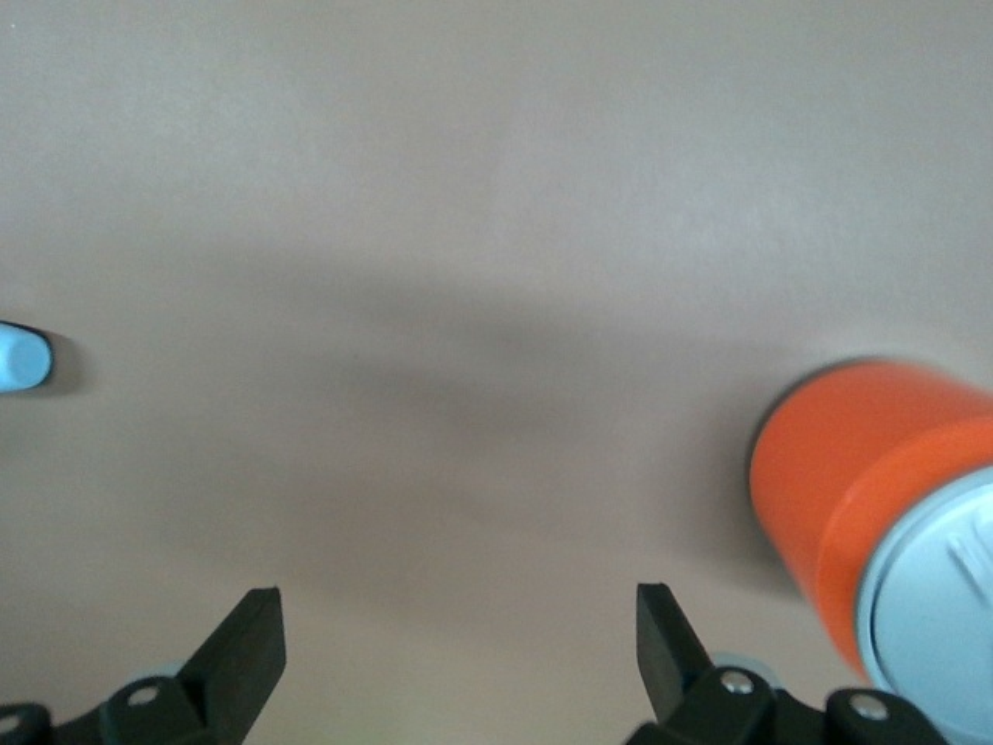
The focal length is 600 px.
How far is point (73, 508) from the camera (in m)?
0.631
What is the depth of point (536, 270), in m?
0.492
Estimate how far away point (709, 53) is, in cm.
43.7
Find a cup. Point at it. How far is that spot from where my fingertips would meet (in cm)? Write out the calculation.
Where the fingertips would meet: pixel (460, 593), depth ≈ 16.4 cm
Cup: pixel (22, 359), depth ≈ 55.1 cm
Forward = object depth - fingertip depth = 55.1 - 16.4 = 38.7 cm
Right of the fingertips ≈ -43.2 cm
Down from the fingertips ≈ -7.4 cm
Total distance = sqrt(forward^2 + right^2 + down^2) = sqrt(38.7^2 + (-43.2)^2 + (-7.4)^2) = 58.5 cm
